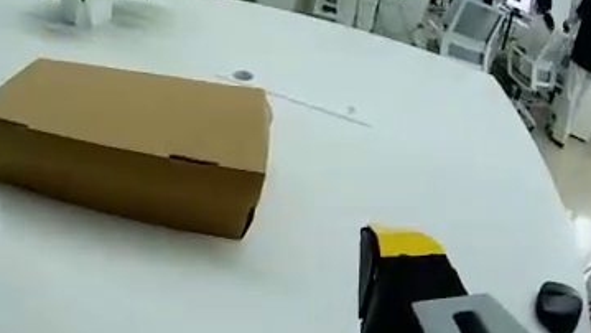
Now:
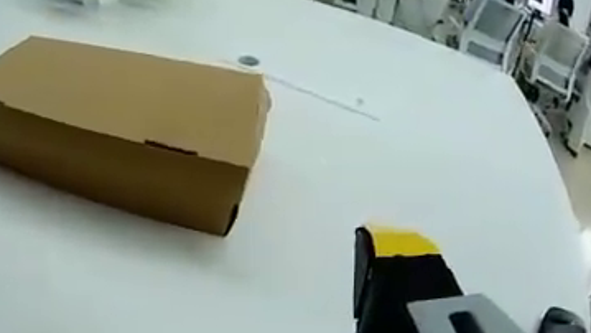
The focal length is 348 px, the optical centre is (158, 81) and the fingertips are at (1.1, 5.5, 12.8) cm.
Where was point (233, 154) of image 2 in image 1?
[248, 163]
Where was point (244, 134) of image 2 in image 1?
[255, 144]
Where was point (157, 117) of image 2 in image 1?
[169, 132]
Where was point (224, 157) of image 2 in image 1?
[243, 166]
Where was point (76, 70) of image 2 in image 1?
[90, 91]
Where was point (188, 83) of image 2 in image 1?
[197, 100]
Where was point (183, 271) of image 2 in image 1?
[198, 275]
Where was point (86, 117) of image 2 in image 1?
[106, 135]
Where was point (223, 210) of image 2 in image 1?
[239, 215]
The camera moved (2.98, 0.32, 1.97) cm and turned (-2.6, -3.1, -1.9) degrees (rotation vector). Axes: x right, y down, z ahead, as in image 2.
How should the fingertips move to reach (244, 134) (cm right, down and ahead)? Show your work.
In image 1: (255, 144)
Lens distortion: small
Without the rotation = (255, 144) rotated by (2.6, 3.1, 1.9) degrees = (273, 132)
Disparity in x = 273 - 244 = 29 px
Pixels from centre = 273 - 158 = 115 px
Depth = (focal length * move right - pixels from centre * move ahead) / disparity = (348 * 2.98 - 115 * 1.97) / 29 = (1037.04 - 226.55) / 29 = 810.49 / 29 = 27.9 cm
Right of the camera ≈ 7.2 cm
Down from the camera ≈ 4.4 cm
Offset = (right, down, depth) - fingertips = (7.2, 4.4, 27.9) - (1.1, 5.5, 12.8) = (6.1, -1.1, 15.1) cm
Would closing now pinch that exact spot? no
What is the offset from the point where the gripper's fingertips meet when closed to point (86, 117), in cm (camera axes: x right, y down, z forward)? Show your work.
In image 1: (106, 135)
Lens distortion: small
Without the rotation = (106, 135) rotated by (2.6, 3.1, 1.9) degrees = (124, 117)
Disparity in x = 124 - 86 = 38 px
Pixels from centre = 124 - 158 = -34 px
Depth = (focal length * move right - pixels from centre * move ahead) / disparity = (348 * 2.98 - (-34) * 1.97) / 38 = (1037.04 - (-66.98)) / 38 = 1104.02 / 38 = 29.1 cm
Right of the camera = (x - centre x) * depth / focal length = (86 - 158) * 29.1 / 348 = -6.0 cm
Down from the camera = (y - centre y) * depth / focal length = (117 - 81) * 29.1 / 348 = 3.0 cm
Offset = (right, down, depth) - fingertips = (-6.0, 3.0, 29.1) - (1.1, 5.5, 12.8) = (-7.1, -2.5, 16.3) cm
Would closing now pinch that exact spot? no
